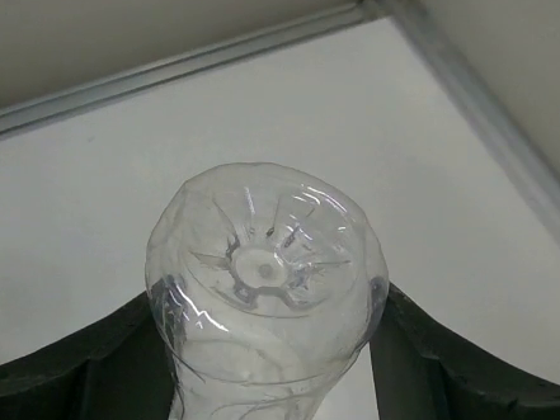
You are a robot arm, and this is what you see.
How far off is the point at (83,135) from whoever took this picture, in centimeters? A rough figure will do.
65 centimeters
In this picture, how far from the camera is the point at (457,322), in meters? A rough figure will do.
0.50 meters
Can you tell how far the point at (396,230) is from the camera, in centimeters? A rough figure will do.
56 centimeters
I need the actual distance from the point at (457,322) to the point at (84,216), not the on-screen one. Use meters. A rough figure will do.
0.43 meters
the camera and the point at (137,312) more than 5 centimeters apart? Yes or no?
yes
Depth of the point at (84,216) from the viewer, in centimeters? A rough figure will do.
59 centimeters
